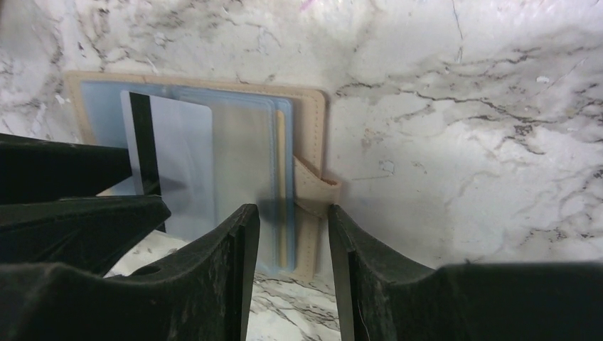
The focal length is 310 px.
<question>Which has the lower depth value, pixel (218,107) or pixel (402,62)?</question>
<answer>Pixel (402,62).</answer>
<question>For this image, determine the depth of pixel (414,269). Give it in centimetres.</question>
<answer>7.1 centimeters.</answer>
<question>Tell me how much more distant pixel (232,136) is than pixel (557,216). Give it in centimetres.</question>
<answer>3.6 centimeters.</answer>
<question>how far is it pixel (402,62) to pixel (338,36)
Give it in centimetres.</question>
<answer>2.8 centimeters.</answer>
